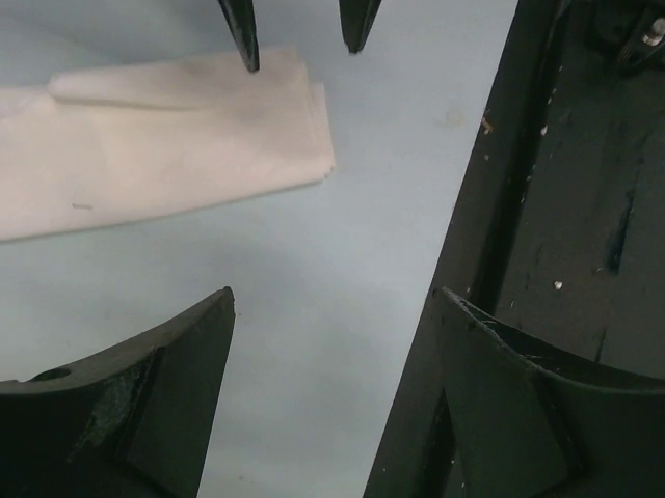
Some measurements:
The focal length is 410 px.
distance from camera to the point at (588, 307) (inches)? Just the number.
8.6
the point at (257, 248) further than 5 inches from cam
yes
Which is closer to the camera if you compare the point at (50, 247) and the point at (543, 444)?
point at (543, 444)
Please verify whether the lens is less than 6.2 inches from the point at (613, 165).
no
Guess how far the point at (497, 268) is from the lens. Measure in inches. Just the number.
8.8
